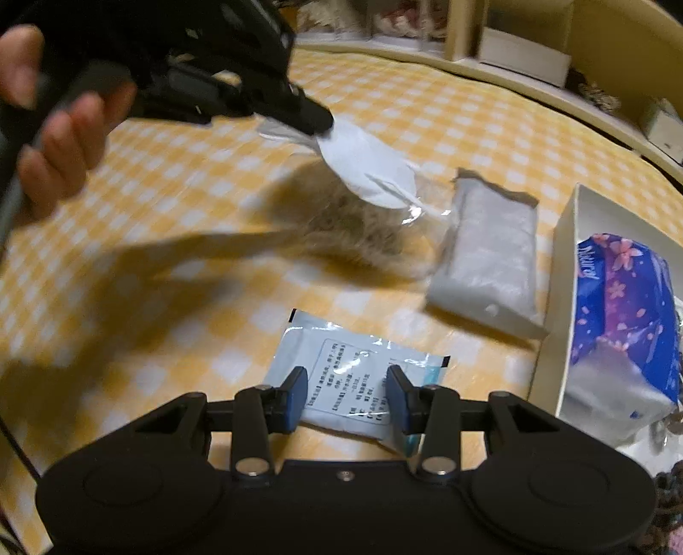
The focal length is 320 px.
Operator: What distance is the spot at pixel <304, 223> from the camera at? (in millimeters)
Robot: 237 mm
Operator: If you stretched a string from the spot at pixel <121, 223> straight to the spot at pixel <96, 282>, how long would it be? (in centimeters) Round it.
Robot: 7 cm
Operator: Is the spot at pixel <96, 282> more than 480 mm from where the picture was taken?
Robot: Nope
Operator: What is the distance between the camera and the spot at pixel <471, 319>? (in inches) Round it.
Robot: 8 in
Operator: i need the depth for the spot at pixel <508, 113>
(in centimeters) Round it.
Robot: 34 cm
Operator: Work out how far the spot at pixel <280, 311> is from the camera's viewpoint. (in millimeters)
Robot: 198 mm
